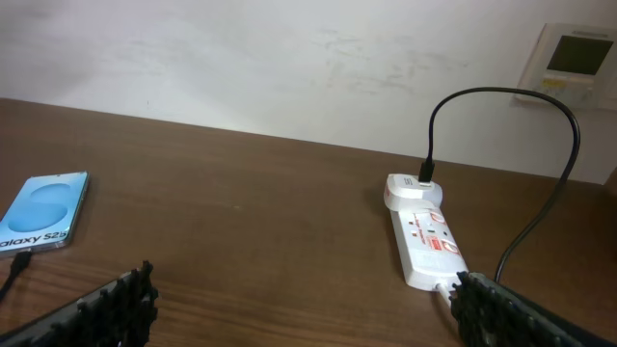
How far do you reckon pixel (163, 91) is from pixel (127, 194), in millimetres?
270 mm

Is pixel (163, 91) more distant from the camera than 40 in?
No

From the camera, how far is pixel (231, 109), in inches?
24.0 in

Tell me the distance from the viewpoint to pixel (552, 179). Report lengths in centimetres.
60.6 cm

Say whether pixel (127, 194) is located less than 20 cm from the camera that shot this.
No

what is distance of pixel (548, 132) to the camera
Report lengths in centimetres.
57.2 cm

